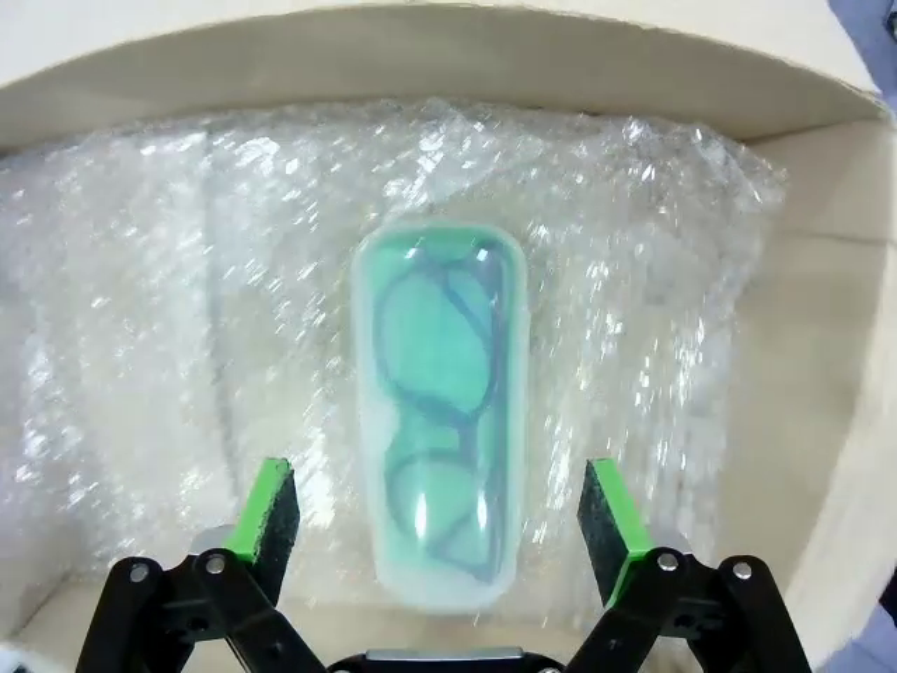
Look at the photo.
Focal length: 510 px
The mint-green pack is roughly 6.5 centimetres across.
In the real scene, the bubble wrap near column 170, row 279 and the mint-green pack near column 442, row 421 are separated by 13.1 centimetres, point to point.
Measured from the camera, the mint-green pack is 19.1 centimetres away.
